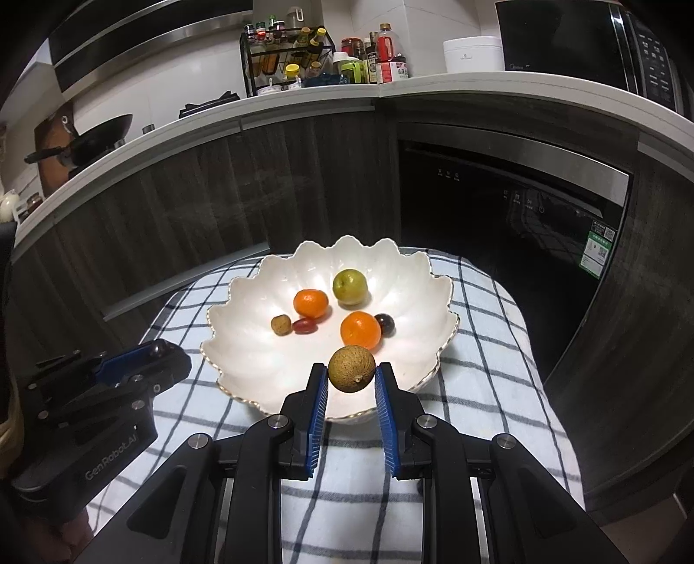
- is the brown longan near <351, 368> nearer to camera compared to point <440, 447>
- nope
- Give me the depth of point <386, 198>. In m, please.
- approximately 0.78 meters
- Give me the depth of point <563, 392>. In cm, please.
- approximately 40 centimeters
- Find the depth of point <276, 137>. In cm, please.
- approximately 55 centimeters
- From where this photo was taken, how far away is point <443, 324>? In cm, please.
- approximately 26 centimeters
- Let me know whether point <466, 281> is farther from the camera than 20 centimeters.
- yep
